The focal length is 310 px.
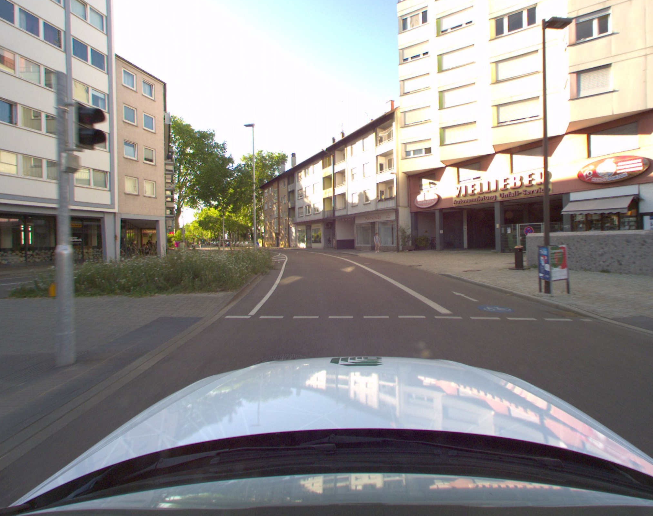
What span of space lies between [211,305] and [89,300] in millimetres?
3841

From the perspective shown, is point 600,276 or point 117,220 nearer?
point 600,276

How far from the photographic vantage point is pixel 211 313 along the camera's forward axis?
735cm

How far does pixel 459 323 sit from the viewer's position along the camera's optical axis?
619cm

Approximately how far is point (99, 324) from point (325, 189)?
119ft

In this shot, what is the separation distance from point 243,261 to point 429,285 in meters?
7.42

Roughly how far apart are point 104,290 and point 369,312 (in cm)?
760

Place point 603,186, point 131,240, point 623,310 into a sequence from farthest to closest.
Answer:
1. point 131,240
2. point 603,186
3. point 623,310

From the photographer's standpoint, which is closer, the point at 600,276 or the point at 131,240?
the point at 600,276

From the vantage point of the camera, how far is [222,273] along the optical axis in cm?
986

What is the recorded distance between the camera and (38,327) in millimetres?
6988

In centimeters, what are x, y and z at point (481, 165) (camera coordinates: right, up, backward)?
(1131, 666, -2157)

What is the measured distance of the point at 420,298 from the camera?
862 centimetres

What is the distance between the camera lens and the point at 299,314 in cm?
719

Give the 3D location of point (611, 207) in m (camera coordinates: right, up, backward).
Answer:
(14.13, 2.47, -14.29)

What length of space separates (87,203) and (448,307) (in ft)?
81.2

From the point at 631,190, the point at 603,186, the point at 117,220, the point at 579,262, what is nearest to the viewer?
the point at 579,262

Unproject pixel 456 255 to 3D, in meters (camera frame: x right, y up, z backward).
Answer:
(9.00, 0.19, -20.95)

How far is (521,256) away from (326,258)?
1404 cm

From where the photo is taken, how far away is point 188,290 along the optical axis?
914 centimetres

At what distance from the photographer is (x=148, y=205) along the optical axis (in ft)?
90.3

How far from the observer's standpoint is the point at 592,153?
51.0 feet

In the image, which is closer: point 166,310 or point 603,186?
point 166,310
